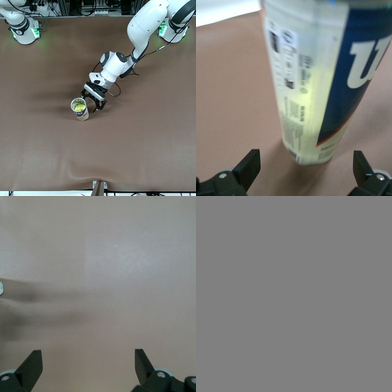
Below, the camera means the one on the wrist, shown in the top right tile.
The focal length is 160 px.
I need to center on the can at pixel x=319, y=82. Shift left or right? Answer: right
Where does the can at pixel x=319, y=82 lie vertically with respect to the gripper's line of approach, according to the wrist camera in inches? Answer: up by 3.1
